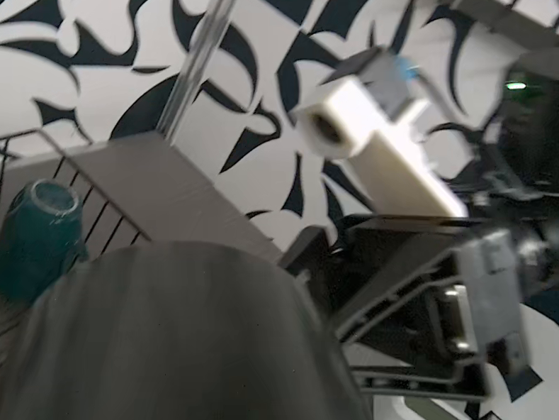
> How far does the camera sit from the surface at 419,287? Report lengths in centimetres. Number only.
22.1
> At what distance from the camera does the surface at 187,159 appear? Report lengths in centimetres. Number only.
91.2
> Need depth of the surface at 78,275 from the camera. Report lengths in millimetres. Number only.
92
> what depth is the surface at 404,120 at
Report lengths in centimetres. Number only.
24.3
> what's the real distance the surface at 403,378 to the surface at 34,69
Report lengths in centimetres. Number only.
60.8
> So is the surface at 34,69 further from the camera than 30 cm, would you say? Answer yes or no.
yes
